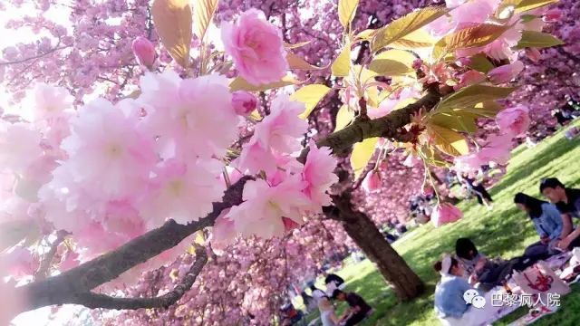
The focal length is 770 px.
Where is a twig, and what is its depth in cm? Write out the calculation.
Position in the image: (145, 302)
Edge pixels: (65, 302), (207, 261)
Apparent span = √((207 - 65)² + (302 - 261)²) = 148 px
Physical span ≈ 9.0 cm
Depth = focal length × physical span / apparent span = 770 × 9.0 / 148 = 46.8 cm
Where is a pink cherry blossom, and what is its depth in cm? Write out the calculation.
Position in the image: (108, 151)
Edge pixels: (84, 106), (131, 194)
Apparent span = √((131 - 84)² + (194 - 106)²) = 100 px
Physical span ≈ 5.3 cm
Depth = focal length × physical span / apparent span = 770 × 5.3 / 100 = 40.8 cm
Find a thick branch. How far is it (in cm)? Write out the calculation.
Position in the image: (122, 256)
Edge pixels: (23, 307), (247, 178)
Apparent span = √((247 - 23)² + (307 - 178)²) = 258 px
Physical span ≈ 14.2 cm
Depth = focal length × physical span / apparent span = 770 × 14.2 / 258 = 42.4 cm
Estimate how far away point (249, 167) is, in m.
0.435
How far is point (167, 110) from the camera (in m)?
0.411
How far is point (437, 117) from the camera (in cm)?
52.1
